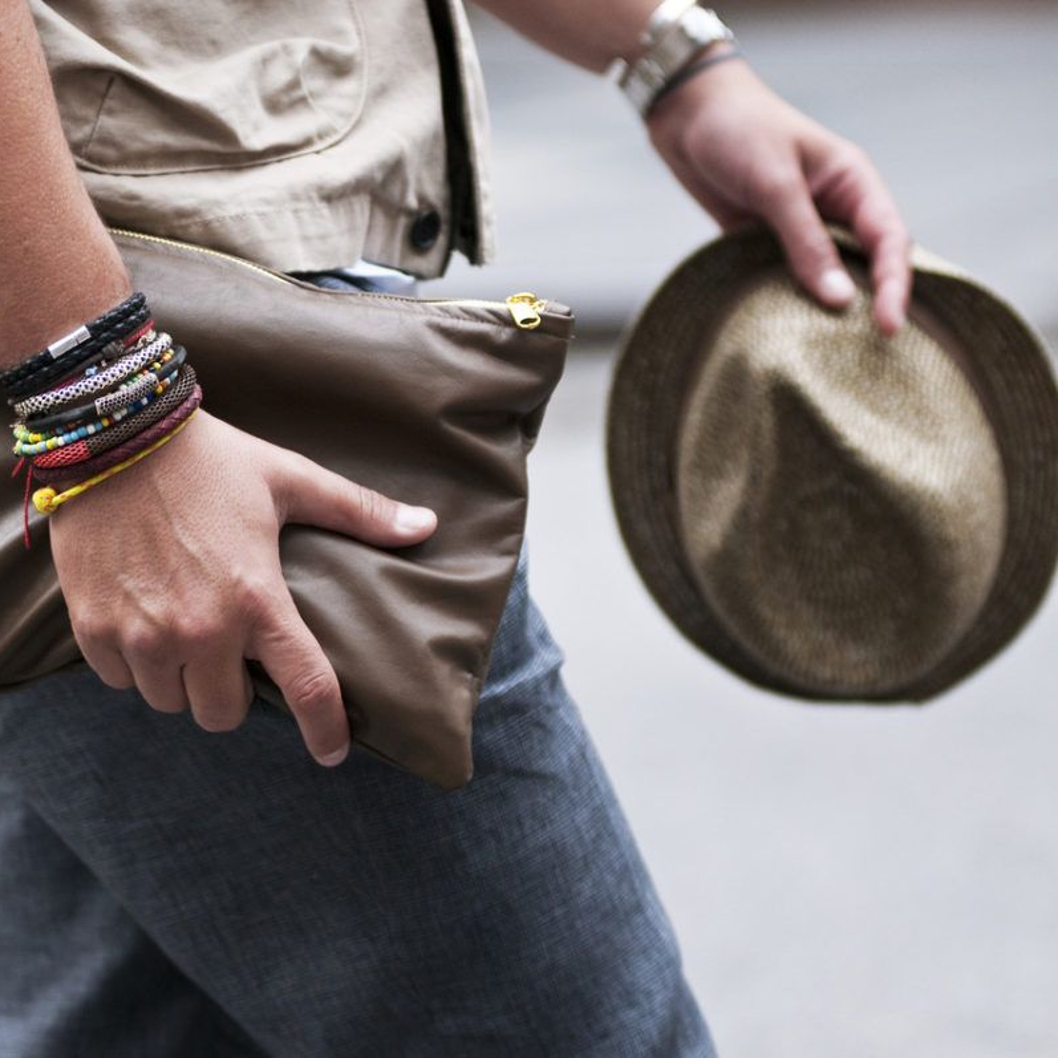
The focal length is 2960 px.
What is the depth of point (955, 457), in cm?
148.7
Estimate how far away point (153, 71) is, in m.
1.197
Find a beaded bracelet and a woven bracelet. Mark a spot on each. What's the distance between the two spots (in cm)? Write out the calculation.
Beaded bracelet: pixel (102, 400), depth ≈ 109.0 cm
Woven bracelet: pixel (120, 450), depth ≈ 110.1 cm
Offset in the image plane ≈ 1.9 cm
Depth offset = 110.1 - 109.0 = 1.1 cm
Distance = √(offset in the image plane² + depth offset²) = √(1.9² + 1.1²) = 2.2 cm
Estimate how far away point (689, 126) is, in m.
1.530
